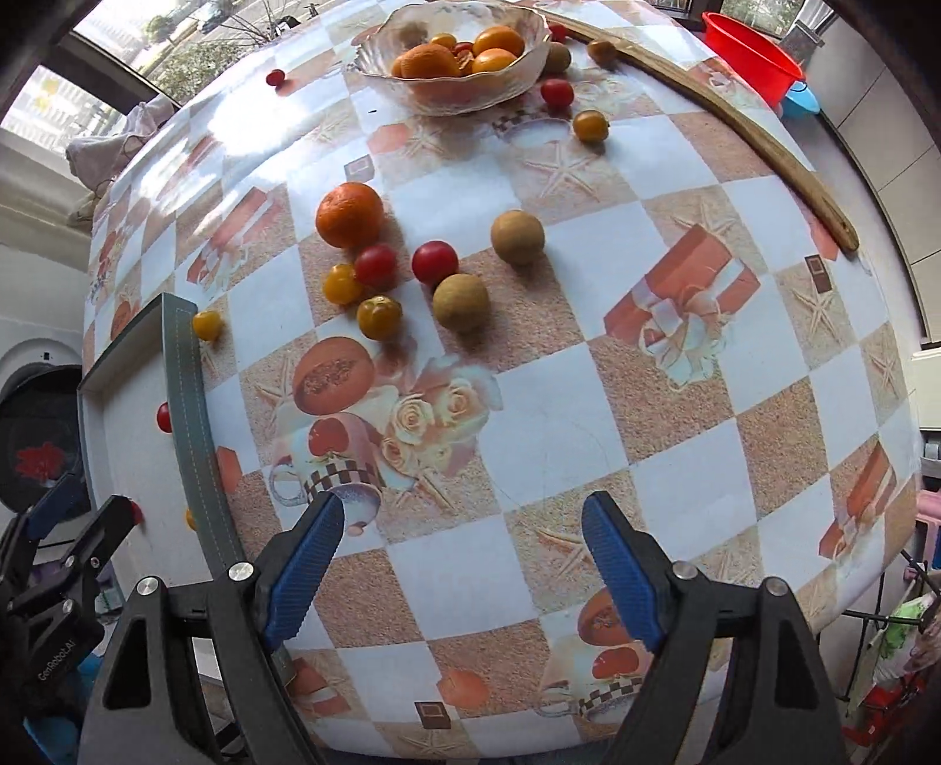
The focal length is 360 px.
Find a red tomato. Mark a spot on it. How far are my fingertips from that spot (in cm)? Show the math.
Where the fingertips would meet: pixel (464, 501), depth ≈ 12.9 cm
Red tomato: pixel (436, 259), depth ≈ 15.9 cm
Ahead = object depth - fingertip depth = 15.9 - 12.9 = 3.0 cm
Right of the fingertips ≈ -1.3 cm
Down from the fingertips ≈ -10.3 cm
Distance = sqrt(ahead^2 + right^2 + down^2) = sqrt(3.0^2 + (-1.3)^2 + (-10.3)^2) = 10.8 cm
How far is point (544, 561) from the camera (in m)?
0.162
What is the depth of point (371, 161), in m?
0.190
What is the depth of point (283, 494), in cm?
19.1
